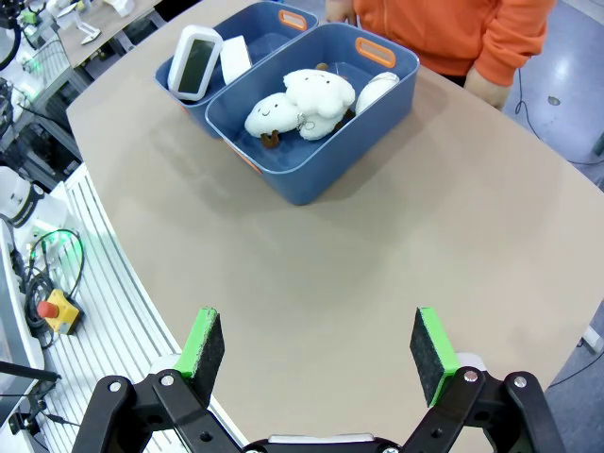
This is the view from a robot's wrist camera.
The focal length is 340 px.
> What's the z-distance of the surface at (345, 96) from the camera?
Roughly 44.5 centimeters from the viewpoint.
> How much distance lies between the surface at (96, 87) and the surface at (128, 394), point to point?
Roughly 99.2 centimeters in a straight line.
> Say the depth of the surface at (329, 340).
Roughly 39.4 centimeters.
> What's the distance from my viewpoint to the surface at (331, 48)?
54.1 centimeters from the camera.
